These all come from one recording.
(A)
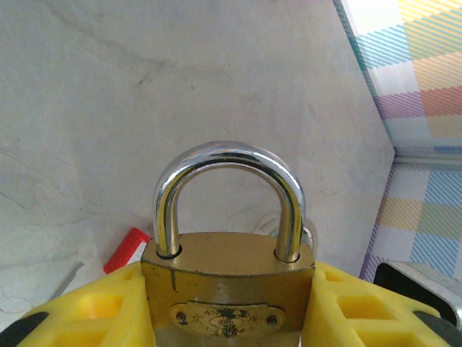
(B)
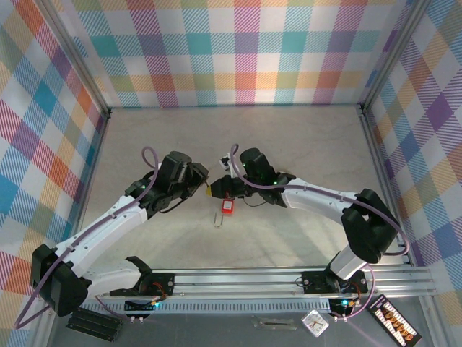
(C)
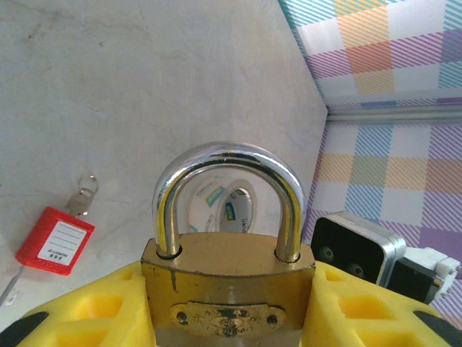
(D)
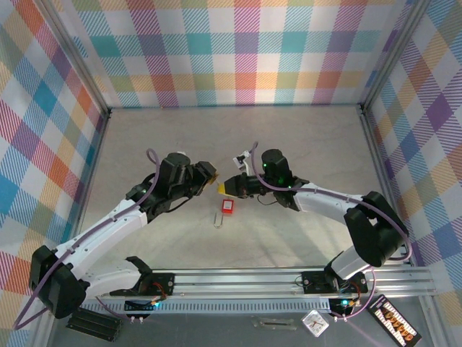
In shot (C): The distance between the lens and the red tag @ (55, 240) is 22 cm.
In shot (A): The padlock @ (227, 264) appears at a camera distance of 8 cm.
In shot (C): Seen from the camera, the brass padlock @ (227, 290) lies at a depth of 7 cm.
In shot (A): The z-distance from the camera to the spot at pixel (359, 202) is 63 cm.
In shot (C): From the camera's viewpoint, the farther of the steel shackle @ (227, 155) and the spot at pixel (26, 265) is the spot at pixel (26, 265).
